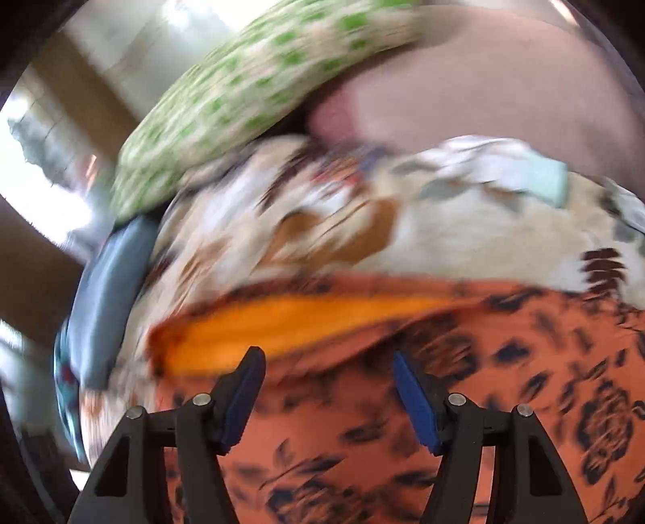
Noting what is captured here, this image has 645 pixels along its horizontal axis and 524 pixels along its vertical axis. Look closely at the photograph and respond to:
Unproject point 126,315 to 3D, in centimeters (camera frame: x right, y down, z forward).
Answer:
(-34.2, 5.7, 31.6)

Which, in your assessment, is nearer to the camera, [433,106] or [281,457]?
[281,457]

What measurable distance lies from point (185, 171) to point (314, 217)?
10.57 inches

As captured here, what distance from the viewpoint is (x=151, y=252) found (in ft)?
1.180

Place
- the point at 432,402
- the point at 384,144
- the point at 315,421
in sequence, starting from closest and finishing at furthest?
the point at 432,402 < the point at 315,421 < the point at 384,144

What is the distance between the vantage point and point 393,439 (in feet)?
0.412

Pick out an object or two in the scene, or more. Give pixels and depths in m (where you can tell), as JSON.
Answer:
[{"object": "blanket", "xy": [464, 242], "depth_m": 0.191}, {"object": "blue pillow", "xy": [109, 290]}, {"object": "checked pillow", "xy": [250, 93], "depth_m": 0.210}, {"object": "garment", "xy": [376, 416], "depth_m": 0.136}]

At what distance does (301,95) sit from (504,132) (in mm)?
239

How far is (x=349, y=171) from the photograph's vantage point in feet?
0.884

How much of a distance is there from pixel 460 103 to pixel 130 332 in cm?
55.2

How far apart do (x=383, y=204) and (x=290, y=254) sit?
108 millimetres

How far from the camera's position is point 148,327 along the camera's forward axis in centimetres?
28.5

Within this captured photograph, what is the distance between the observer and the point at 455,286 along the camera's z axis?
166 mm

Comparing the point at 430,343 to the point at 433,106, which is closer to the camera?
the point at 430,343

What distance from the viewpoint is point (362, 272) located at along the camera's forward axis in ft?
0.691

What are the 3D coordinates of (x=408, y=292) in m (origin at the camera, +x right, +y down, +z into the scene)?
(0.058, 0.008, 0.173)

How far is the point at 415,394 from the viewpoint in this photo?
0.279 ft

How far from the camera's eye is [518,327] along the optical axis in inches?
5.05
